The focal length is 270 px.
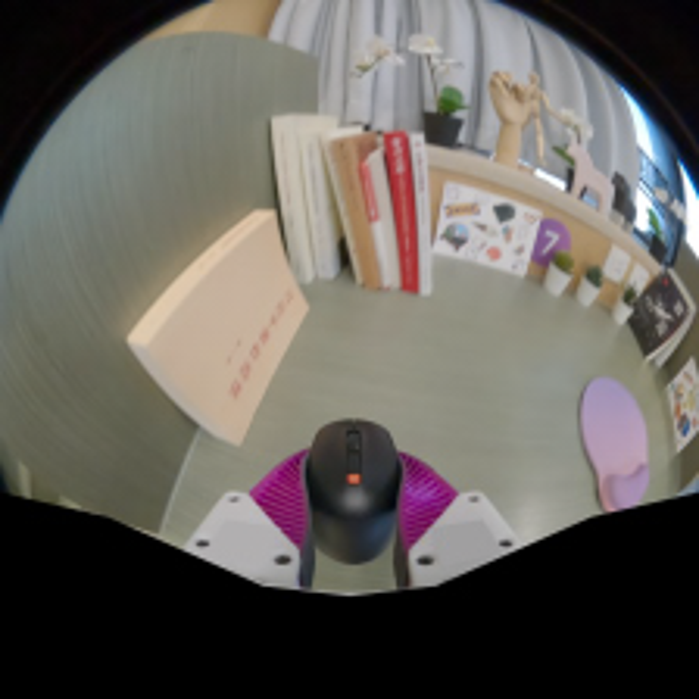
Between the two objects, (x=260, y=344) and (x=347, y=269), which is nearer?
(x=260, y=344)

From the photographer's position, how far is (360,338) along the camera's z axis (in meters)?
0.351

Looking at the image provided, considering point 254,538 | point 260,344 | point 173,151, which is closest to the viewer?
point 254,538

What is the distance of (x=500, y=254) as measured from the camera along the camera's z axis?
471 millimetres

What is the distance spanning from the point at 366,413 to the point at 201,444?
7.22 inches

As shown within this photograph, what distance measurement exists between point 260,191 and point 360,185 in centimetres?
12.6

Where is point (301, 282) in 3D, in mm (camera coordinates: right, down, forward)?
(-79, -107, 427)

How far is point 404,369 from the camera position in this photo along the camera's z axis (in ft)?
1.050

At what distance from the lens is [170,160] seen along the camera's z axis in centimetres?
13.4

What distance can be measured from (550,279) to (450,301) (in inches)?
10.59

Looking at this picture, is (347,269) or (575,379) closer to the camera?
(575,379)

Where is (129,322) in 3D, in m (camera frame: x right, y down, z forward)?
(-0.162, -0.019, 0.150)

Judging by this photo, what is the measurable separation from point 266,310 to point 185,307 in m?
0.120

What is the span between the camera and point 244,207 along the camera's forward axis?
0.869 ft

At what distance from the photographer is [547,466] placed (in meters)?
0.229

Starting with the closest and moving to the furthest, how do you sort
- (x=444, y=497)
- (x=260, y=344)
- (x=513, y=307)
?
(x=444, y=497) → (x=260, y=344) → (x=513, y=307)

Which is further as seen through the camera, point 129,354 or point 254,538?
point 129,354

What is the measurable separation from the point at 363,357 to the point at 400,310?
105 mm

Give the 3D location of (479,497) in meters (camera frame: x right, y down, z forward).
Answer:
(0.053, 0.061, 0.091)

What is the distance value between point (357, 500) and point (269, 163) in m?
0.366

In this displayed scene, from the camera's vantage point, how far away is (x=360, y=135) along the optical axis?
0.283 m

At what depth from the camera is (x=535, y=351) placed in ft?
1.129

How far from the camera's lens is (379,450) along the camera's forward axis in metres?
0.122
